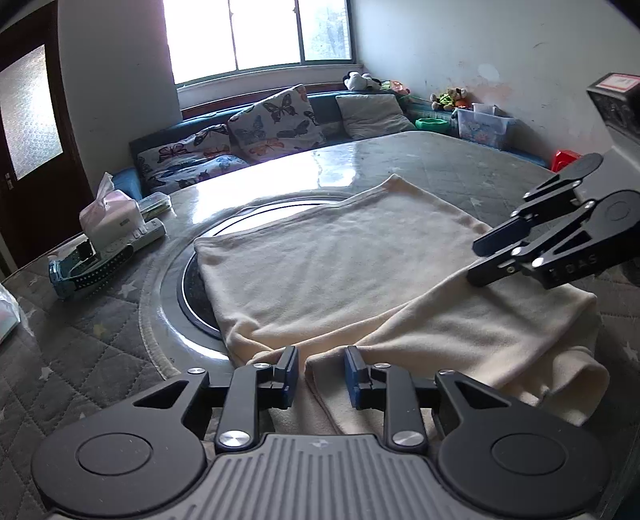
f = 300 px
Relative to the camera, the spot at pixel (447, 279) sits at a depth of 7.9 inches.
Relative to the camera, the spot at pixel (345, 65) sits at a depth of 99.6 inches.
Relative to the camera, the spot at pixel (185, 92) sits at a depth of 75.9 inches.
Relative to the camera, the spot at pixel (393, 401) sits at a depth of 3.3 inches.
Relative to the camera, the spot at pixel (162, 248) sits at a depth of 12.9 inches.
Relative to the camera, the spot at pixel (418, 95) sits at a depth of 89.9 inches.
